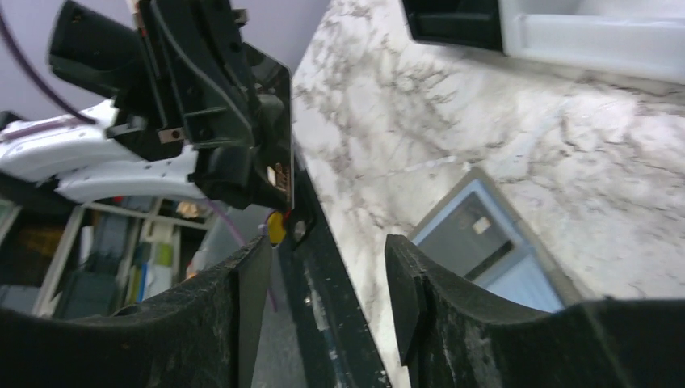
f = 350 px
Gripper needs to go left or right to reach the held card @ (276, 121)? Left.
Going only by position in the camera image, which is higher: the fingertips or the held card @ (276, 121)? The held card @ (276, 121).
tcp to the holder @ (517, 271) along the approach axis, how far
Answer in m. About 0.022 meters.
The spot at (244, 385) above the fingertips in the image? No.
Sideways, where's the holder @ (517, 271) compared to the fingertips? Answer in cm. 11.6 centimeters to the right.
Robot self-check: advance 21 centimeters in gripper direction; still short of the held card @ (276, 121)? No.
